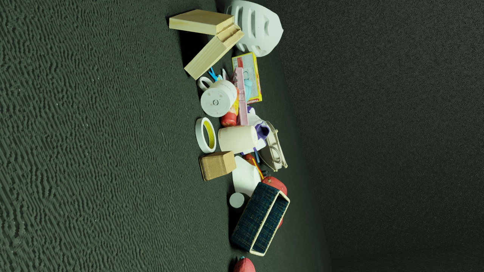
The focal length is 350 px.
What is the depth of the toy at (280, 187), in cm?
122.3
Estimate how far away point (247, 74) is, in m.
1.327
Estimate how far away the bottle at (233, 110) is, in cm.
109.9
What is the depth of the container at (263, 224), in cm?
99.9
